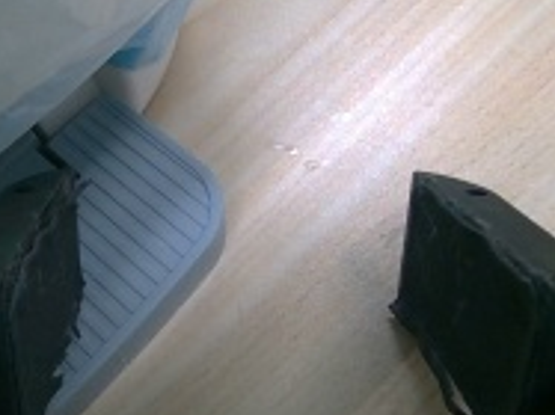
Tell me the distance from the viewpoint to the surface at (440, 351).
Around 8.9 cm.
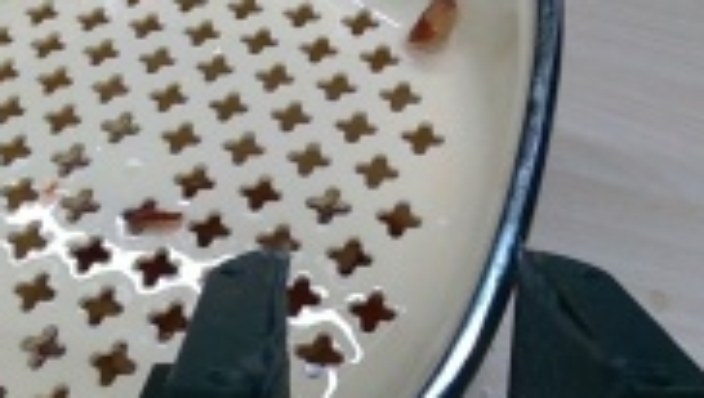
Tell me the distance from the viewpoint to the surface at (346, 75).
Around 21.4 cm.
